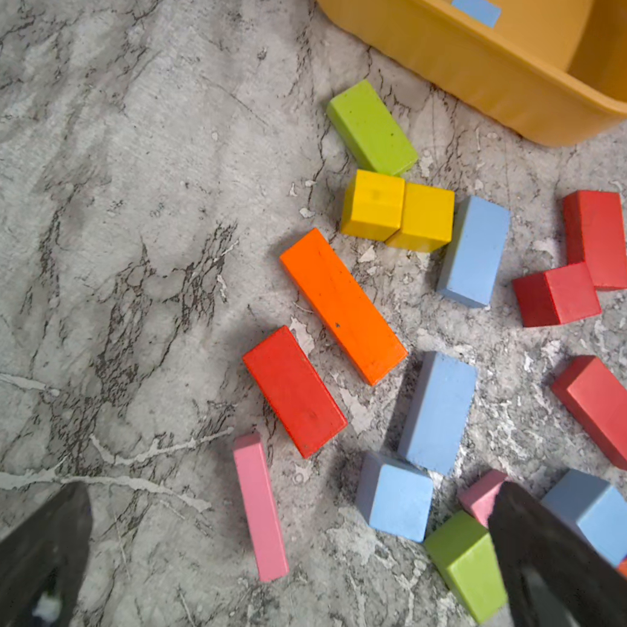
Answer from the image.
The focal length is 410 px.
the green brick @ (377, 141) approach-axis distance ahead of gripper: 8 inches.
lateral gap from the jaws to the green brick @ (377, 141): Right: 2 inches.
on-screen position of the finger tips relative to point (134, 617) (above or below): Above.
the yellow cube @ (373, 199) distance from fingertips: 7 inches.
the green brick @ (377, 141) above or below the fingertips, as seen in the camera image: Above.
